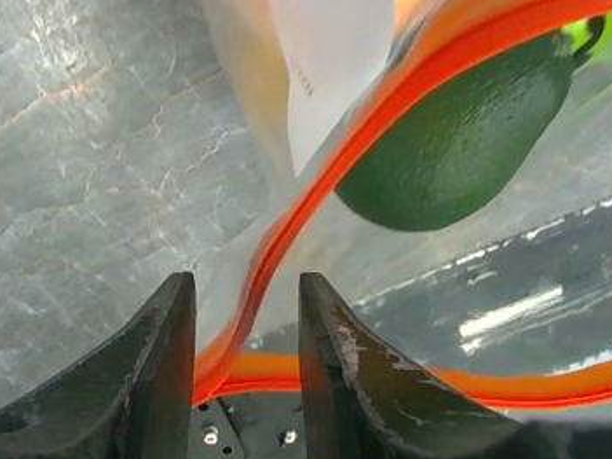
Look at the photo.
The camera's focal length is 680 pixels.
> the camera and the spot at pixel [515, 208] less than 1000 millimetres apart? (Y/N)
Y
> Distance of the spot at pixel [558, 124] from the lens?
388 millimetres
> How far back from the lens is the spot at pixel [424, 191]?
216 millimetres
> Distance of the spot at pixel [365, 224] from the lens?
390 millimetres
